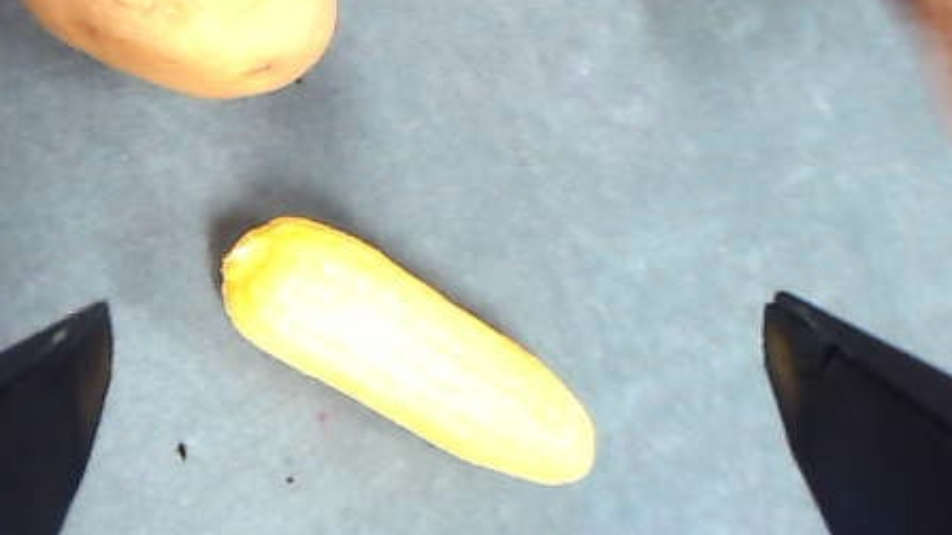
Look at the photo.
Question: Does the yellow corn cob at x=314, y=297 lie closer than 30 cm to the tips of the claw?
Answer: yes

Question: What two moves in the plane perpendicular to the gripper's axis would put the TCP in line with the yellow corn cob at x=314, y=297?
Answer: 3.6 cm to the left / 6.8 cm down

